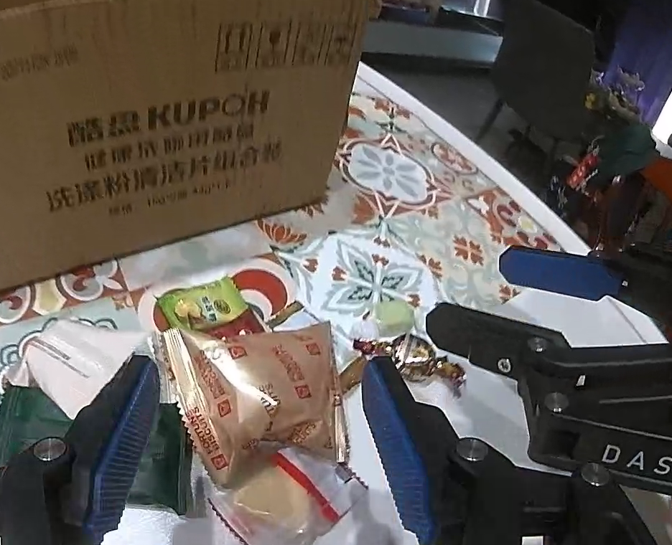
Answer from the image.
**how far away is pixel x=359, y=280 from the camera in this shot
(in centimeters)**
27.5 cm

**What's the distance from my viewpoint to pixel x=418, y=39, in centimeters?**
235.1 cm

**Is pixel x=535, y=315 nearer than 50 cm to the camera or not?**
Yes

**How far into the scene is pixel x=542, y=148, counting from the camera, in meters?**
1.906 m

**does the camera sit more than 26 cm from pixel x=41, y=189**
No

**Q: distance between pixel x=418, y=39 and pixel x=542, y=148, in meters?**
1.025 m

